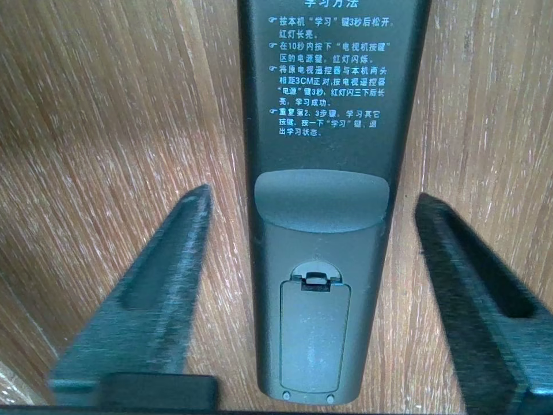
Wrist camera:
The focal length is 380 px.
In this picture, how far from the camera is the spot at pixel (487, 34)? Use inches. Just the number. 4.2
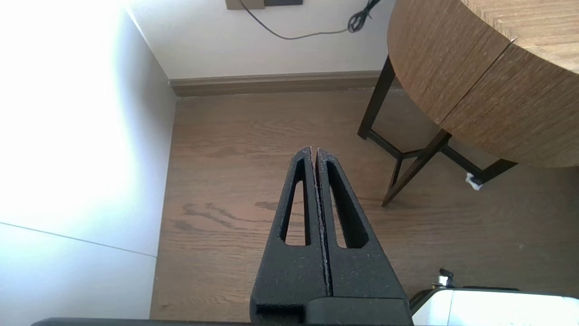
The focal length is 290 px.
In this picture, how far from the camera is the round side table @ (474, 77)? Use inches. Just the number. 14.1
